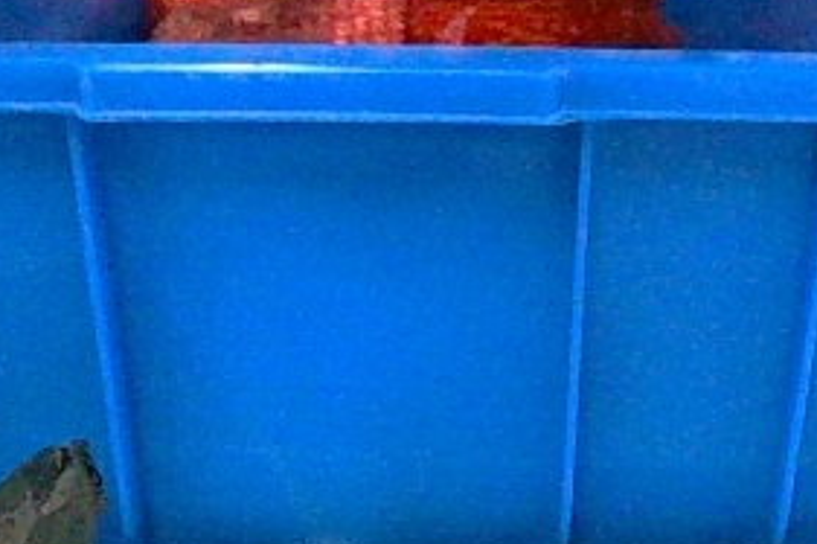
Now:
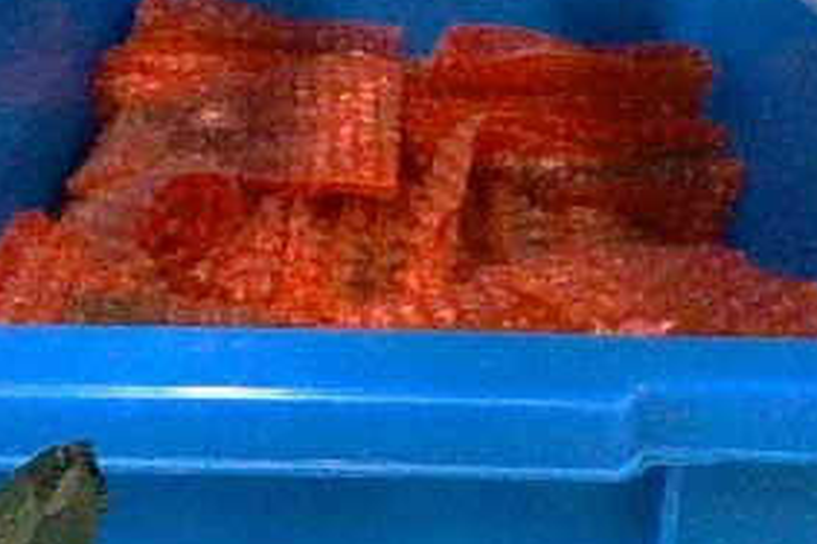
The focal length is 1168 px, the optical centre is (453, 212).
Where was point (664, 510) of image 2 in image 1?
[582, 151]
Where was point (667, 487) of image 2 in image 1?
[583, 137]
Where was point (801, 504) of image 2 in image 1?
[670, 159]
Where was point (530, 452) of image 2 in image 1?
[491, 105]
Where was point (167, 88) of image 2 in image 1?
out of view
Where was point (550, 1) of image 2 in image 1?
out of view
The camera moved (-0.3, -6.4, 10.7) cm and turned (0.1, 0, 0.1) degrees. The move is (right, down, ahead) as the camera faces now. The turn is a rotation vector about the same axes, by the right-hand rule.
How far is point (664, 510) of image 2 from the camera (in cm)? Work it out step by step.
In image 1: (582, 151)
Lens distortion: small
Without the rotation = (582, 151) rotated by (-0.1, 0, -0.1) degrees = (582, 153)
Disparity in y = 153 − 510 = -357 px
Pixels from centre = 153 − 212 = -59 px
Depth = (focal length × move down − pixels from centre × move ahead) ÷ disparity = (1168 × (-6.4) − (-59) × 10.7) ÷ (-357) = (-7475.2 − (-631.3)) ÷ (-357) = -6843.9 ÷ (-357) = 19.2 cm
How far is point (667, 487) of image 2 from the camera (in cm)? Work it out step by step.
In image 1: (583, 137)
Lens distortion: small
Without the rotation = (583, 137) rotated by (-0.1, 0, -0.1) degrees = (583, 139)
Disparity in y = 139 − 487 = -348 px
Pixels from centre = 139 − 212 = -73 px
Depth = (focal length × move down − pixels from centre × move ahead) ÷ disparity = (1168 × (-6.4) − (-73) × 10.7) ÷ (-348) = (-7475.2 − (-781.1)) ÷ (-348) = -6694.1 ÷ (-348) = 19.2 cm
